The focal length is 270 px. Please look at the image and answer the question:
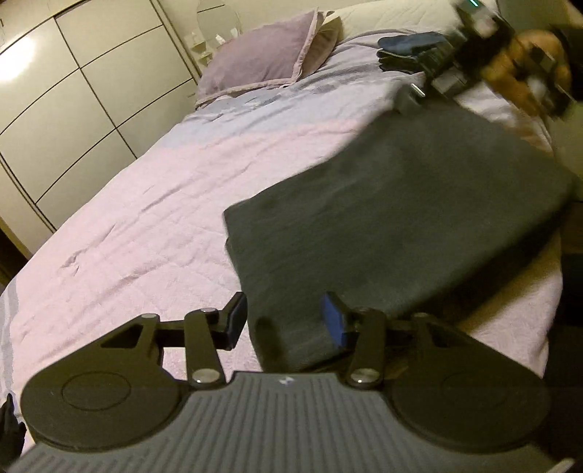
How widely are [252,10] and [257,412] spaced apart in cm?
185.7

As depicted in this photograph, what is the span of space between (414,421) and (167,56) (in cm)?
231.1

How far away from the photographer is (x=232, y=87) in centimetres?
105.7

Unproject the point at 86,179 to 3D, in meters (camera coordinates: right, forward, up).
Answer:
(-1.393, 1.434, 0.429)

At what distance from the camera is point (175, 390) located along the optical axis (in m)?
0.053

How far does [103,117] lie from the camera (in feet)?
4.595

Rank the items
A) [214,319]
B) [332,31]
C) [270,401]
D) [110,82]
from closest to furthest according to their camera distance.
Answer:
[270,401] < [214,319] < [332,31] < [110,82]

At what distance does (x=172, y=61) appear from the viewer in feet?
5.254

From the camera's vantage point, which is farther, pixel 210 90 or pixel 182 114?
pixel 182 114

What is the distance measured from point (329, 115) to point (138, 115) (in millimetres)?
1702

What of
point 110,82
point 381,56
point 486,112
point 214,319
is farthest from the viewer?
point 110,82

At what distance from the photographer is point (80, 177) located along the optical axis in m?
1.401

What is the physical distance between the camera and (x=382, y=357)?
0.070 metres

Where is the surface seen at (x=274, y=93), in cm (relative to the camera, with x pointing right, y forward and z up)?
(-5.9, 86.6, 52.9)

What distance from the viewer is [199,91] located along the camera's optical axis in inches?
46.13

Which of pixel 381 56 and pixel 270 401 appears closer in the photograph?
pixel 270 401

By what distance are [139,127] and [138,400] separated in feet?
6.791

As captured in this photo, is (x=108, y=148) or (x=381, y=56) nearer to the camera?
(x=381, y=56)

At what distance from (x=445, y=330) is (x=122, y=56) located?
7.356 ft

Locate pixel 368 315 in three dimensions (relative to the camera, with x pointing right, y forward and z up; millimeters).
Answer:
(30, 99, -28)

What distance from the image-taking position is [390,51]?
590 millimetres

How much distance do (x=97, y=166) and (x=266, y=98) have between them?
4.558ft

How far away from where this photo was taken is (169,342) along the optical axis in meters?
0.087
